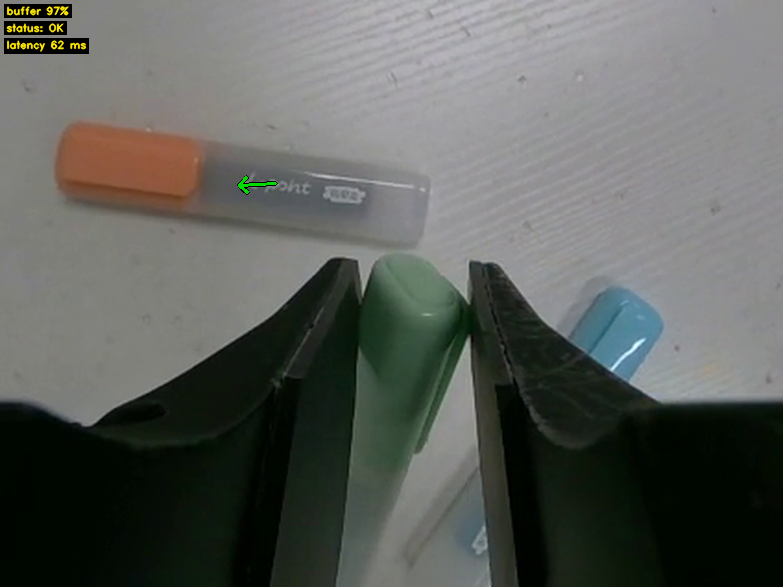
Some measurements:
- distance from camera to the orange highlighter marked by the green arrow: 23 cm
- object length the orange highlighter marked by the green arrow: 12 cm
